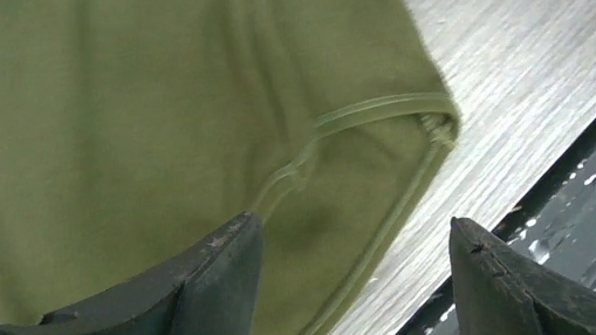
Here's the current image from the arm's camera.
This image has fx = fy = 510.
how far ahead along the gripper direction is the olive cloth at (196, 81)
(Unit: m)
=> ~0.062 m
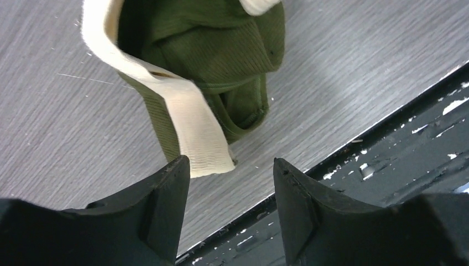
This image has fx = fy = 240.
how far ahead along the gripper direction is the ribbed green fabric at (197, 37)
(Unit: m)
=> ~0.044 m
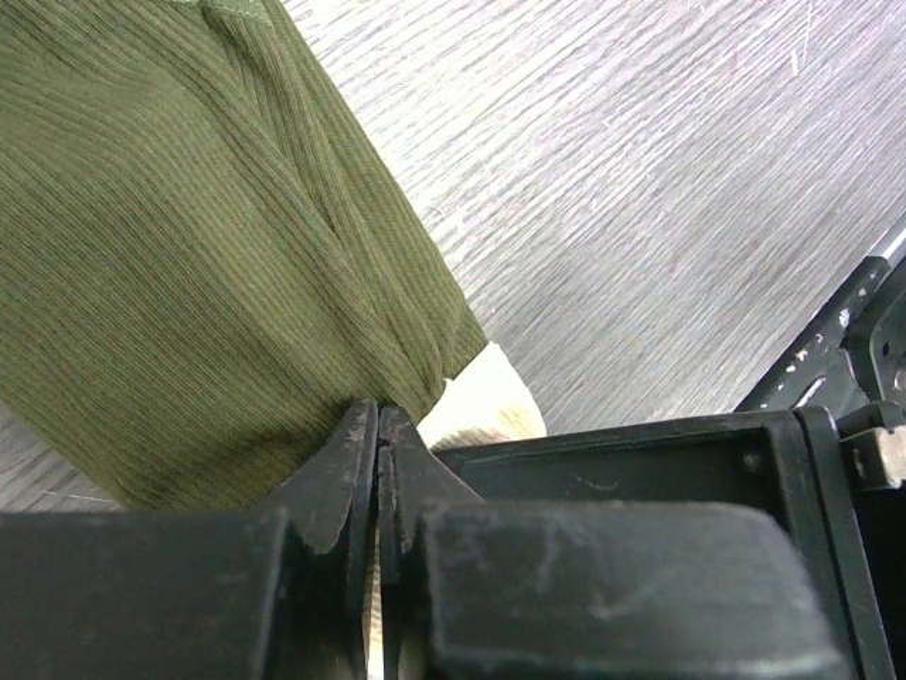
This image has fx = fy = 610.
how far ahead along the gripper direction is the ribbed green fabric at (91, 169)
(Unit: m)
=> ~0.012 m
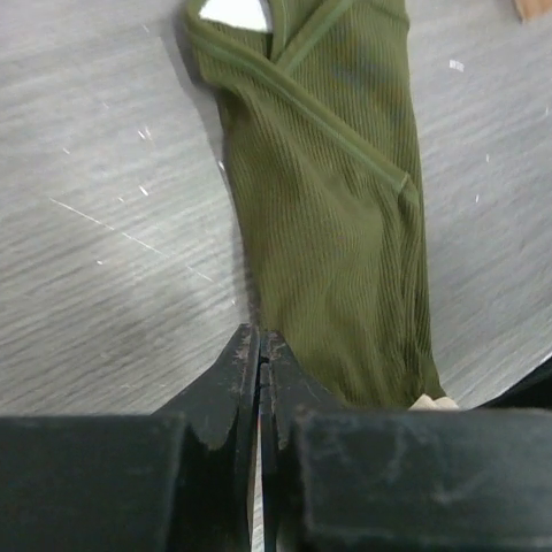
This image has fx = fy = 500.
how far ahead along the gripper direction is the ribbed green fabric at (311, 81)
(Unit: m)
=> ~0.128 m
